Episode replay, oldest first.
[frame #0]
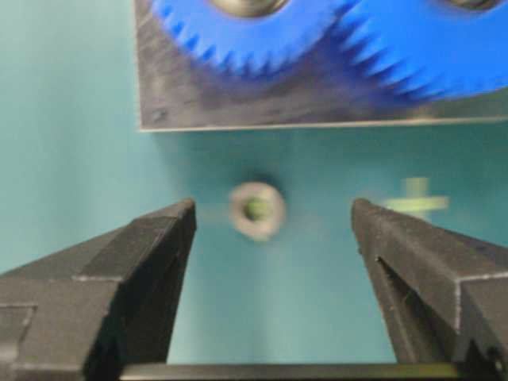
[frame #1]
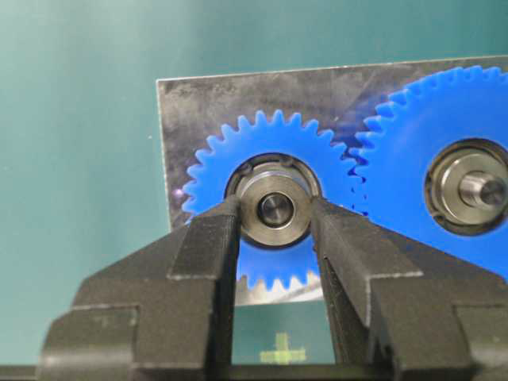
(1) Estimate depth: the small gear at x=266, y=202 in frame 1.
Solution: about 17.0 cm
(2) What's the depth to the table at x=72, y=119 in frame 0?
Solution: about 22.5 cm
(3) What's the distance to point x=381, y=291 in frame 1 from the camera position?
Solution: about 8.9 cm
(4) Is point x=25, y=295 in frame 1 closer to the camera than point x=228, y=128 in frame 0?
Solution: nope
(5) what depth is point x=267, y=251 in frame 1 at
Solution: about 18.1 cm
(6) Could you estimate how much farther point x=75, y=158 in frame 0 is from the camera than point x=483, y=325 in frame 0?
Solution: about 14.6 cm
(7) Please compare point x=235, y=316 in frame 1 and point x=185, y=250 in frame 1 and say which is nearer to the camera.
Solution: point x=185, y=250 in frame 1
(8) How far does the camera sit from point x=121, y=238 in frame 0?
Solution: about 11.4 cm
